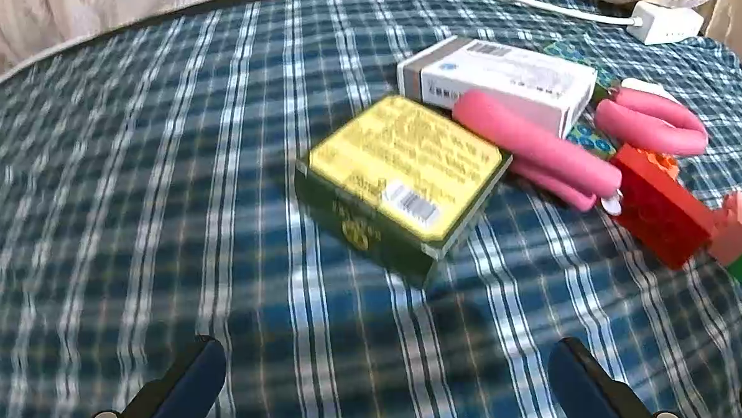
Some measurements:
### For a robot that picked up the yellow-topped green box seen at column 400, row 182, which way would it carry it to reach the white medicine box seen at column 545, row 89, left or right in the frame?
Right.

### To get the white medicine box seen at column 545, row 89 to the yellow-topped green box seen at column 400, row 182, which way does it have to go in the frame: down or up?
Down.

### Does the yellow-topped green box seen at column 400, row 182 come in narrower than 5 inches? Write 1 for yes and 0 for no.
1

